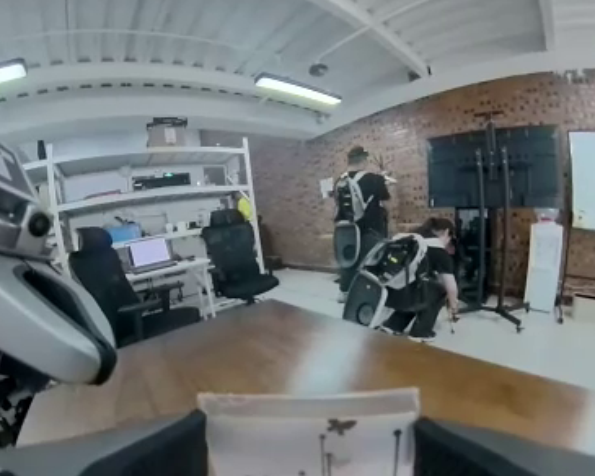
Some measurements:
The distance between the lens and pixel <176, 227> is 2.41 metres.
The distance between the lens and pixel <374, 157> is 3.33 metres.
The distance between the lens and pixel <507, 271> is 2.06 metres.
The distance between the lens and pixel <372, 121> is 3.29 metres.
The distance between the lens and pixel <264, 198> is 5.51 metres.
